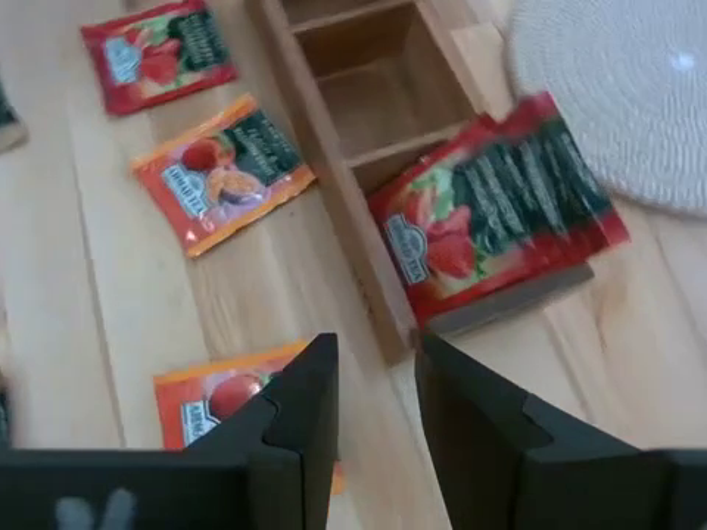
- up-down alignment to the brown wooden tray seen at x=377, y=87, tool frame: Up by 6 centimetres.
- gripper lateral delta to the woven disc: Right by 19 centimetres.
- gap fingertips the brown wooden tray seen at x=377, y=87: 20 centimetres.
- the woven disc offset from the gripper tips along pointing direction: 20 centimetres.
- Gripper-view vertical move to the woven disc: Up.
